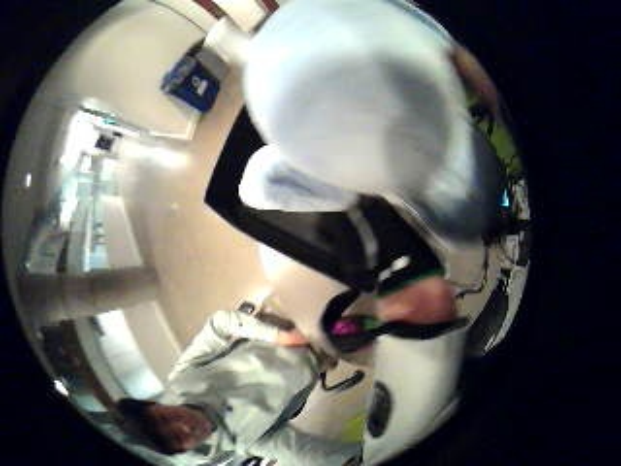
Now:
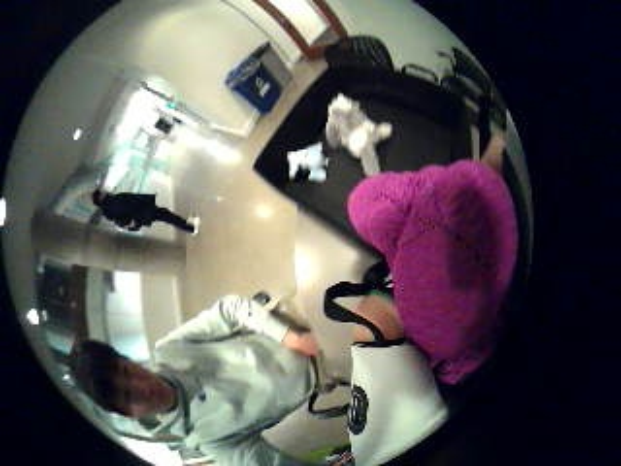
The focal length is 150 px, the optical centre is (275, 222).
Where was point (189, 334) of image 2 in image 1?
[194, 359]
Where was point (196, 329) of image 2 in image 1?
[199, 352]
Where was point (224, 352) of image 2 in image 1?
[231, 364]
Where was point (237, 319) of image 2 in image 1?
[231, 332]
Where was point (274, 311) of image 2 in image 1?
[261, 314]
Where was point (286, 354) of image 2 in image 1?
[284, 350]
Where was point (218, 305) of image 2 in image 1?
[209, 324]
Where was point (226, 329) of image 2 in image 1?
[224, 343]
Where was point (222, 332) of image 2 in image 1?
[222, 348]
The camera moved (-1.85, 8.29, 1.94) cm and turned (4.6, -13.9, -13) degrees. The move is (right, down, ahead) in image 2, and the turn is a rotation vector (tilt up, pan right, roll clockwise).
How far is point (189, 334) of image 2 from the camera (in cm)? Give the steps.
In image 1: (194, 359)
Lens distortion: too large to triangulate
Depth by eye ≈ 37.4 cm
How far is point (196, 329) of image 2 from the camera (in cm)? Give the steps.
In image 1: (199, 352)
Lens distortion: too large to triangulate
Depth by eye ≈ 39.8 cm
